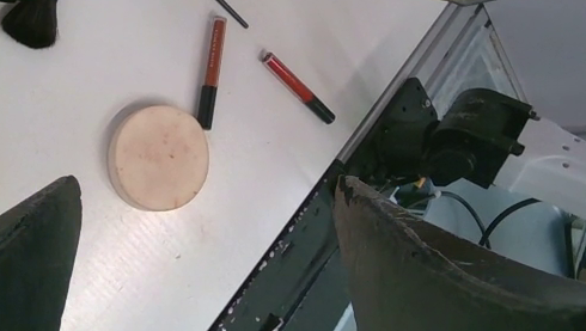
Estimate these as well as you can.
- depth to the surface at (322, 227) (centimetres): 55
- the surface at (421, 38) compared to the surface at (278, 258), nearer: surface at (278, 258)
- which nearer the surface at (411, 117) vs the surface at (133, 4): surface at (133, 4)
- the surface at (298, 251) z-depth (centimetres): 53
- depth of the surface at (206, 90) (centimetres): 44
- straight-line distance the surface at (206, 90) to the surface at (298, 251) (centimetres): 19
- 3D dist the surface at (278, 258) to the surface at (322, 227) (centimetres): 6
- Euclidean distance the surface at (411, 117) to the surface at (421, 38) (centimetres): 11
